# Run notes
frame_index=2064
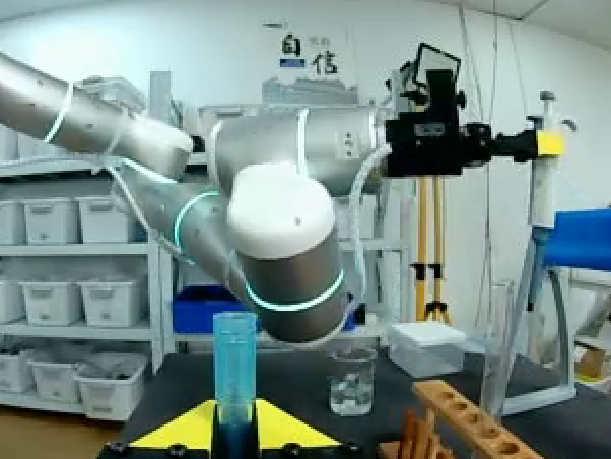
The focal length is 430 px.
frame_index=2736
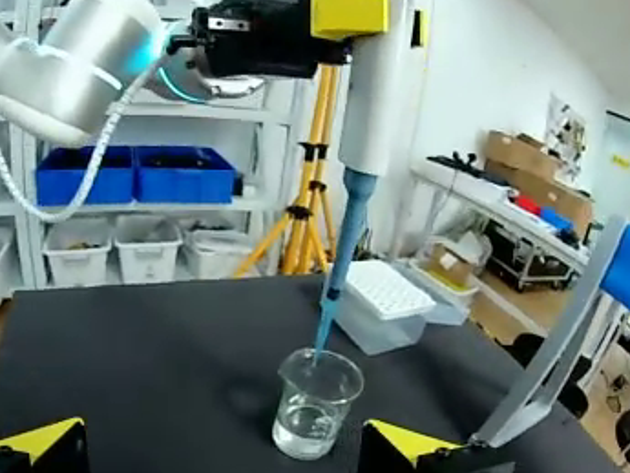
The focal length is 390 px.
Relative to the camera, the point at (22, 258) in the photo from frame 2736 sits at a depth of 1.33 meters.
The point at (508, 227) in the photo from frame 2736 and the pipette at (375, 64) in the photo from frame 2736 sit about 1.96 meters from each other.
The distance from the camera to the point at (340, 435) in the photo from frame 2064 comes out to 0.48 meters.
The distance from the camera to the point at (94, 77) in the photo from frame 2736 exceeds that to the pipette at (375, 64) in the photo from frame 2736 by 0.12 meters.
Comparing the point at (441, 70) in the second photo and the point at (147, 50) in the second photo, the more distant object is the point at (441, 70) in the second photo.
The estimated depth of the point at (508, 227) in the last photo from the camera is 1.86 meters.
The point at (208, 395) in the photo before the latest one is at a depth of 0.61 meters.
